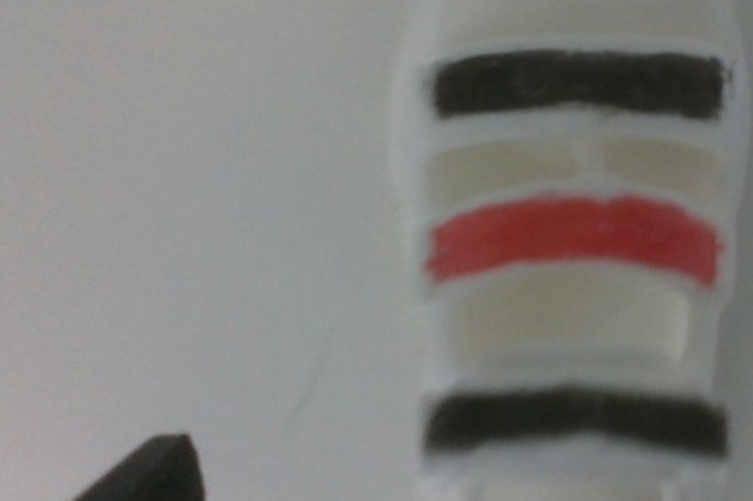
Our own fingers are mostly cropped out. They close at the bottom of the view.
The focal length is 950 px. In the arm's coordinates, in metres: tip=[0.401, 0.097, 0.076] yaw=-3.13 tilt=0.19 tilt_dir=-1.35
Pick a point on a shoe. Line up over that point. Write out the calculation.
Shoe: pixel (573, 234)
Going straight down, the gripper lands at: (511, 486)
Offset right in the image ≈ 0.008 m
Offset up in the image ≈ 0.031 m
Image right, in the arm's axes = (cos(yaw), sin(yaw)) = (cos(-3.13), sin(-3.13)) = (-1.000, -0.012)
Image up, in the arm's axes = (-sin(yaw), cos(yaw)) = (0.012, -1.000)
Move = offset right × image right + offset up × image up = 0.008 × (-1.000, -0.012) + 0.031 × (0.012, -1.000) = (-0.008, -0.031) m
Goal = tip + move = (0.401, 0.097) + (-0.008, -0.031) = (0.393, 0.066) m
Distance to move = √((-0.008)² + (-0.031)²) = 0.032 m
Already lined up (within 0.02 m)? 0.032 ≥ 0.02, so no
